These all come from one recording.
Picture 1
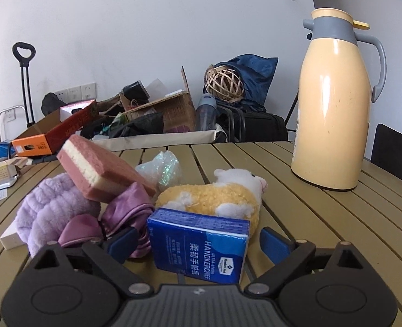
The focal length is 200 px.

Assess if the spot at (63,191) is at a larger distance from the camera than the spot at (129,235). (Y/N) Y
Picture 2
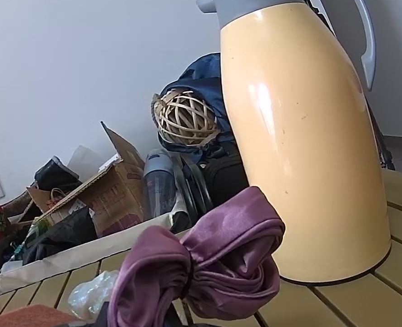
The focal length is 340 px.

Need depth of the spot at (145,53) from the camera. 109.3 centimetres
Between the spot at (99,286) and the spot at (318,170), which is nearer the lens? The spot at (318,170)
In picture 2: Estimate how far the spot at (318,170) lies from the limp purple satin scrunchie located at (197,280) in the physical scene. 18.6 centimetres
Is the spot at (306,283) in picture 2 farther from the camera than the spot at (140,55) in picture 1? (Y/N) N
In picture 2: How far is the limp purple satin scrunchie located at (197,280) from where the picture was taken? 12.1 centimetres
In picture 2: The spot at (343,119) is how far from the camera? 26.7 centimetres
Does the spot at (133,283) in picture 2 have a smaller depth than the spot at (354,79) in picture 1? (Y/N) Y
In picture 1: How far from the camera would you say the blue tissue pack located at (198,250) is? 12.9 centimetres
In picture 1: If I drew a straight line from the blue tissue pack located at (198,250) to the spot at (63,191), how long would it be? 12.7 centimetres
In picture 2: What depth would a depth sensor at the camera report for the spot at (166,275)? 11.2 centimetres
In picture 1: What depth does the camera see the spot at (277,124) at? 78.4 centimetres
